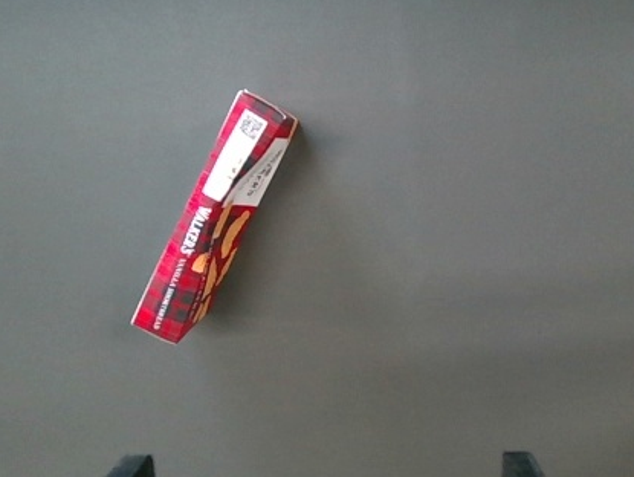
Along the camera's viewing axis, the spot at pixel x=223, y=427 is 59.6 cm out.
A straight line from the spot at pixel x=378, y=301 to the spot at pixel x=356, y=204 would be 9.6 cm long.
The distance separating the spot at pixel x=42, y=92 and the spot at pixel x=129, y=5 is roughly 11.3 cm.
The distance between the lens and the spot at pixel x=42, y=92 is 56.7 cm.
